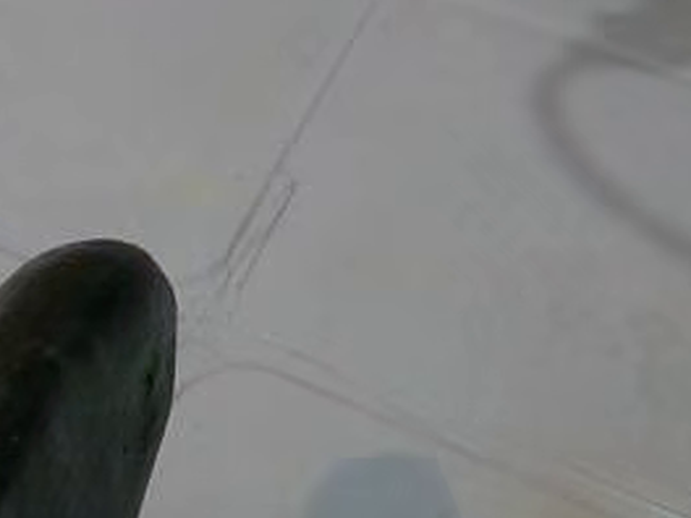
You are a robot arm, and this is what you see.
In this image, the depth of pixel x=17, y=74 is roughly 21 centimeters.
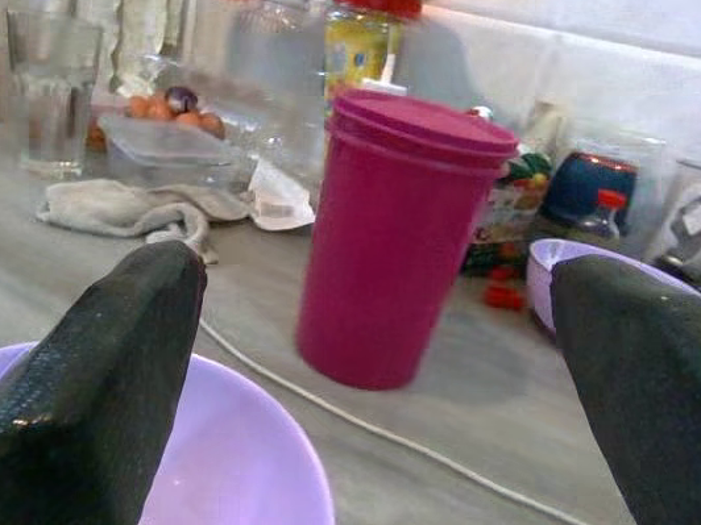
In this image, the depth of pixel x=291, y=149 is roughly 70 centimeters.
